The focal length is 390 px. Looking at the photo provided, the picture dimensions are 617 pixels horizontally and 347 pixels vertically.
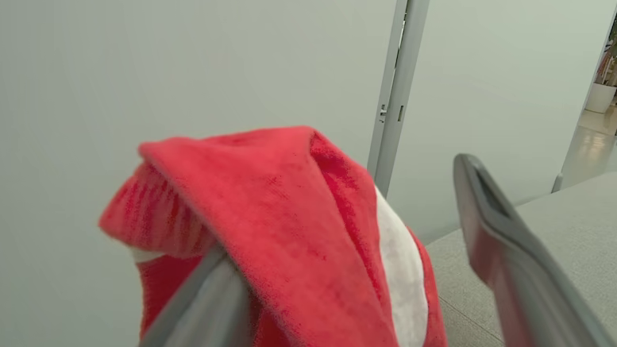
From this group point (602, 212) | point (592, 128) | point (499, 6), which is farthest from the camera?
point (592, 128)

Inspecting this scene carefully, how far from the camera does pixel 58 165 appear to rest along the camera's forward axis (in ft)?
1.631

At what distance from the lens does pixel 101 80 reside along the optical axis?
483mm

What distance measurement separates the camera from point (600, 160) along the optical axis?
262.9 centimetres

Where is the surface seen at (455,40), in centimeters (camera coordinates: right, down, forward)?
(31.9, -29.0, 78.4)

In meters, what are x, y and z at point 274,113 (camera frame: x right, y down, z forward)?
(-0.051, -0.097, 0.625)

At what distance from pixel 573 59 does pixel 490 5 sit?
533mm

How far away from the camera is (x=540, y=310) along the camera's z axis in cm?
6.0

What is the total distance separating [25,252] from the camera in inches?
20.36

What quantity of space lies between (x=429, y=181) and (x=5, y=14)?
2.679 feet

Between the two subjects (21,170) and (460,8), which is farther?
(460,8)

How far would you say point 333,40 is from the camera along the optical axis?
2.066 ft

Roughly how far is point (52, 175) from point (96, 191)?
5.2cm

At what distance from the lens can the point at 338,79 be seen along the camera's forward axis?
26.34 inches

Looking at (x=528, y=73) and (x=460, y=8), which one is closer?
(x=460, y=8)

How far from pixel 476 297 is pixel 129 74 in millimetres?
511

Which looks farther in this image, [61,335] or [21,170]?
[61,335]

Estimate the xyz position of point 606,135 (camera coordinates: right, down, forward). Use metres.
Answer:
(2.864, -0.354, 3.299)

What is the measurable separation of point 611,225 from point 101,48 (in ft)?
2.791

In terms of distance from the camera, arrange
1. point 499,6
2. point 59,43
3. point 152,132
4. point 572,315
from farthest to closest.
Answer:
point 499,6 → point 152,132 → point 59,43 → point 572,315

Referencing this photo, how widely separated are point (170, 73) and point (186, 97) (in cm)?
3.8

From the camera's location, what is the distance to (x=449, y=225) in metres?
1.053

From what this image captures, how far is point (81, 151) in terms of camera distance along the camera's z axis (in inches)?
19.86
